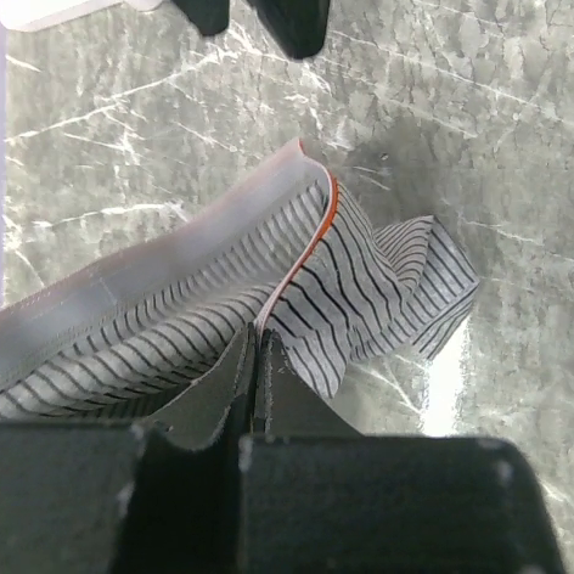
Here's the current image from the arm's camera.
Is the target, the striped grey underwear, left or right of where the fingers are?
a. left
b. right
a

